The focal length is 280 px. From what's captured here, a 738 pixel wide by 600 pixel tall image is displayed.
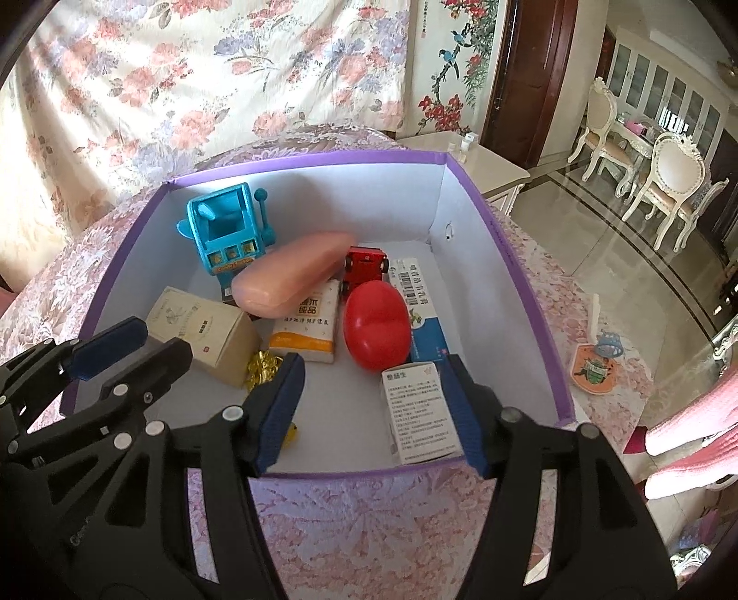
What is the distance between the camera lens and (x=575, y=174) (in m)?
2.19

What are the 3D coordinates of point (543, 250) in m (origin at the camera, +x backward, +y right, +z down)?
(-0.337, 0.233, -0.051)

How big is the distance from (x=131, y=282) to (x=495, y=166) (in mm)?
1132

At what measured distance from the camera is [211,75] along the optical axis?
47.8 centimetres

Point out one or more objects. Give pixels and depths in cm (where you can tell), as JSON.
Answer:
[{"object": "gold ornament", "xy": [262, 366], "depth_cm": 20.7}, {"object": "red toy car", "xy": [366, 265], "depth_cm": 24.2}, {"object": "small blue ring", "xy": [613, 345]}, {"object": "purple-rimmed white box", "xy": [507, 249], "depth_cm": 16.5}, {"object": "pink case", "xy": [290, 274], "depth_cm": 19.7}, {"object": "blue toy slot machine", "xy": [229, 235]}]

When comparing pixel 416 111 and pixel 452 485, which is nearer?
pixel 452 485

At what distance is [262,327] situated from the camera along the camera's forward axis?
0.790 ft

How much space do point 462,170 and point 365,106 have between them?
800 millimetres

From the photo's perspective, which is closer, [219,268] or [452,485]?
[452,485]

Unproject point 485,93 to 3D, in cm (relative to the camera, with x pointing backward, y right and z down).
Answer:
(-113.5, 58.4, -100.3)

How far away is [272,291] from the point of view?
0.18m

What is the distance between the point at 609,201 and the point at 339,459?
3.08 m

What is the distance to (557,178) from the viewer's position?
209.6 centimetres

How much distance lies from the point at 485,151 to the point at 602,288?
110.3 cm

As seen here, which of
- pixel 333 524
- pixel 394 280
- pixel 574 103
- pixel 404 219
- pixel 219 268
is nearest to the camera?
pixel 333 524

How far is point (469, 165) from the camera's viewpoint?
93.9 cm

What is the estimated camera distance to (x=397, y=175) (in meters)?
0.25

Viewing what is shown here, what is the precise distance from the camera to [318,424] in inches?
7.91
